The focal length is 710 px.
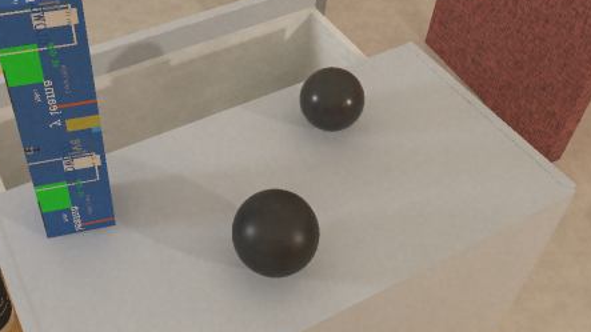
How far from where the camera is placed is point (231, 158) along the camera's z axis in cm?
54.1

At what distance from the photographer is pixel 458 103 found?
0.603 m

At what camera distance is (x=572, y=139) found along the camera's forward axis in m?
2.252

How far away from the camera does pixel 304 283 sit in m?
0.475

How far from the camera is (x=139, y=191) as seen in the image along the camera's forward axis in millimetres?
511

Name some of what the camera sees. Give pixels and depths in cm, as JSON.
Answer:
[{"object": "box", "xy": [52, 90], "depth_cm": 38.1}, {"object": "ball", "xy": [275, 232], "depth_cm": 43.6}]

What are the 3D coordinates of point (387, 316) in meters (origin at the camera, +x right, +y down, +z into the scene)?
(0.063, 0.105, 0.518)

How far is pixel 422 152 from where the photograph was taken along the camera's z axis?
56.2cm

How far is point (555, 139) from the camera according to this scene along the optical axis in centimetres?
209.3

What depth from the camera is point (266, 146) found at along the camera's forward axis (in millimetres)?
552

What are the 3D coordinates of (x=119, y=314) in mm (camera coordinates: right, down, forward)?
(-111, 93, 446)
